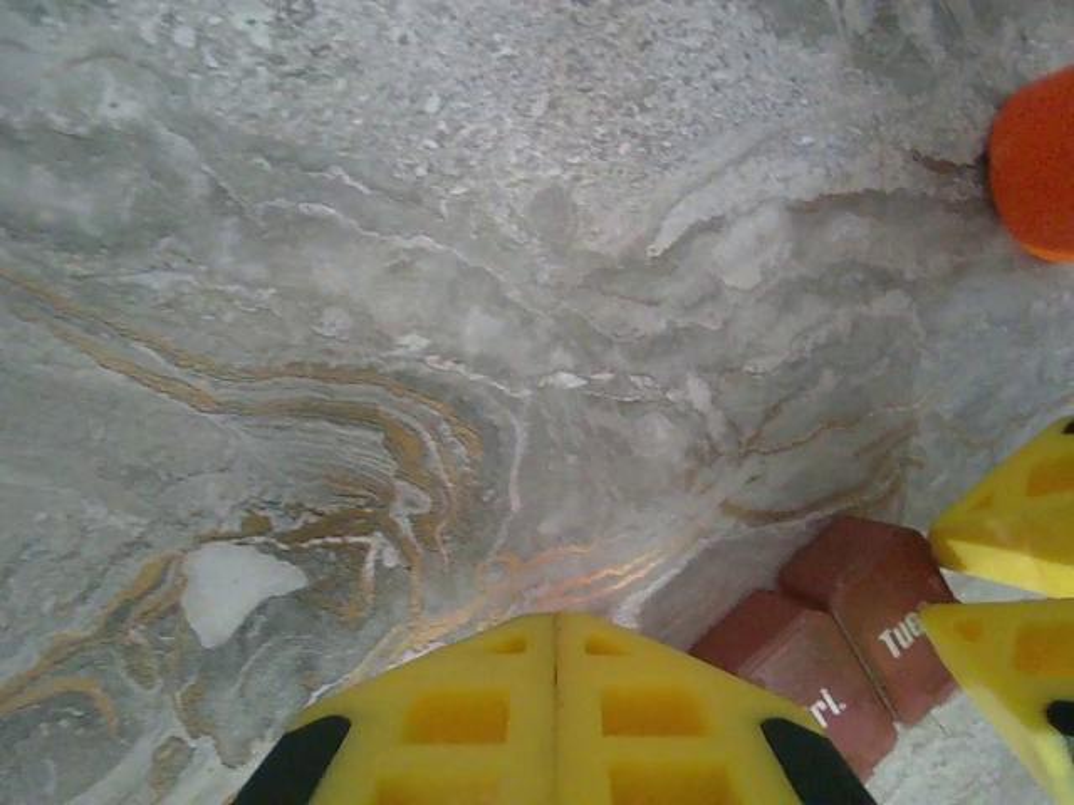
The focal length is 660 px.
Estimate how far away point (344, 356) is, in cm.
12.9
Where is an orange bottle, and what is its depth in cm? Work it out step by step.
Location: (1041, 160)
Endpoints: (1030, 83), (1030, 254)
Size in the image = 254 − 83 = 171 px
Physical size ≈ 4.4 cm
Distance = focal length × physical size / size in the image = 660 × 4.4 / 171 = 17.0 cm
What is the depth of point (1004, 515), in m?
0.139
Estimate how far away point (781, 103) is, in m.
0.157
